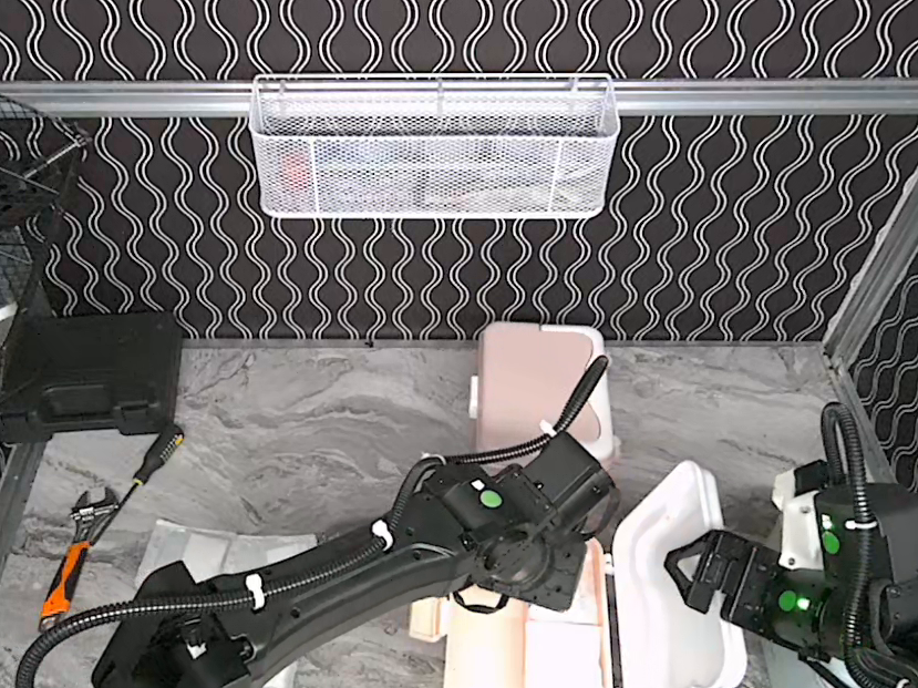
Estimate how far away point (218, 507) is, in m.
1.063
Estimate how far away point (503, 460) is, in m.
0.654
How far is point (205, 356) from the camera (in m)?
1.219
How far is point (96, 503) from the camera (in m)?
1.048
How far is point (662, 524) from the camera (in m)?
0.822
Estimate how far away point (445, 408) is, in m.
1.162
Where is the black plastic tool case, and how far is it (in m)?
(75, 377), 1.125 m
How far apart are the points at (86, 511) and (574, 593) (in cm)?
62.7
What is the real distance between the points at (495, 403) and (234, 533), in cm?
35.7
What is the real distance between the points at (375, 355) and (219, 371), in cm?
22.8
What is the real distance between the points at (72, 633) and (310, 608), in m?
0.134
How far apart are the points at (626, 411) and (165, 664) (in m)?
0.814
